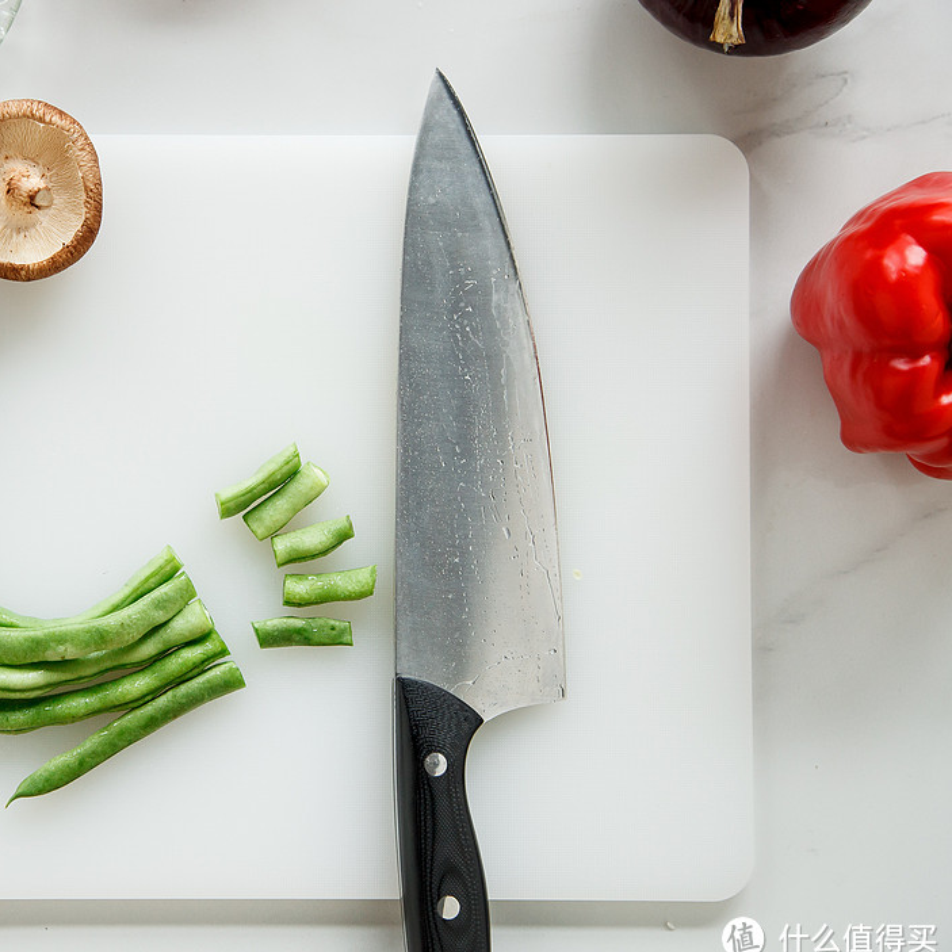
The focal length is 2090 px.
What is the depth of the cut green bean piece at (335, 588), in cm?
65.4
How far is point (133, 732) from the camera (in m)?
0.65
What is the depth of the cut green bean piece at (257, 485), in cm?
65.4
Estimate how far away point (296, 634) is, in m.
0.66
